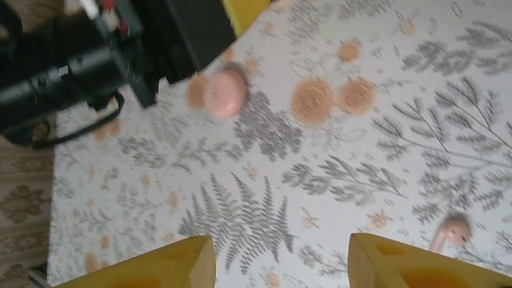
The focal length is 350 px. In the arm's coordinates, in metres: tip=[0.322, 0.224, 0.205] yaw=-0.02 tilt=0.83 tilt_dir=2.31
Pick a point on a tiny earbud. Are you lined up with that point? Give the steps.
Tiny earbud: pixel (453, 231)
Spot straight below the gripper: (442, 192)
Offset right in the image ≈ 0.005 m
Offset up in the image ≈ -0.026 m
Image right, in the arm's axes = (cos(yaw), sin(yaw)) = (cos(-0.02), sin(-0.02)) = (1.000, -0.020)
Image up, in the arm's axes = (-sin(yaw), cos(yaw)) = (0.020, 1.000)
Move = offset right · image right + offset up · image up = 0.005 · (1.000, -0.020) + (-0.026) · (0.020, 1.000) = (0.004, -0.026) m
New position = tip + move = (0.322, 0.224) + (0.004, -0.026) = (0.326, 0.198) m
Distance to move = √(0.004² + (-0.026)²) = 0.026 m
Lined up (within 0.02 m)? 0.026 ≥ 0.02, so no
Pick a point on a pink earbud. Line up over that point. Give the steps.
Pink earbud: pixel (227, 89)
Spot straight below the gripper: (442, 192)
Offset right in the image ≈ -0.183 m
Offset up in the image ≈ 0.093 m
Image right, in the arm's axes = (cos(yaw), sin(yaw)) = (cos(-0.02), sin(-0.02)) = (1.000, -0.020)
Image up, in the arm's axes = (-sin(yaw), cos(yaw)) = (0.020, 1.000)
Move = offset right · image right + offset up · image up = -0.183 · (1.000, -0.020) + 0.093 · (0.020, 1.000) = (-0.181, 0.097) m
New position = tip + move = (0.322, 0.224) + (-0.181, 0.097) = (0.141, 0.321) m
Distance to move = √((-0.181)² + 0.097²) = 0.205 m
Lined up to begin with (within 0.02 m)? 0.205 ≥ 0.02, so no
